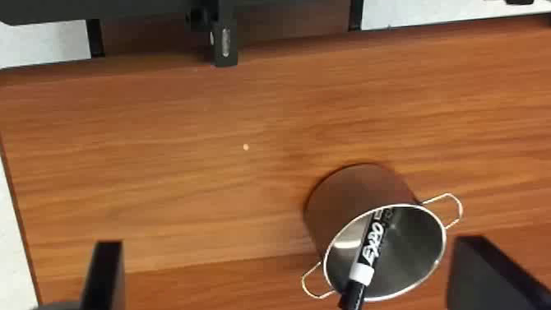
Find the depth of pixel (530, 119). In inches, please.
21.4
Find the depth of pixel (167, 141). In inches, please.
18.6
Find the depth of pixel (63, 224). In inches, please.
19.1
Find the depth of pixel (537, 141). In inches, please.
22.0
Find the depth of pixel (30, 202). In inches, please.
18.4
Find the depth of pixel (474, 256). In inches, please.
6.2
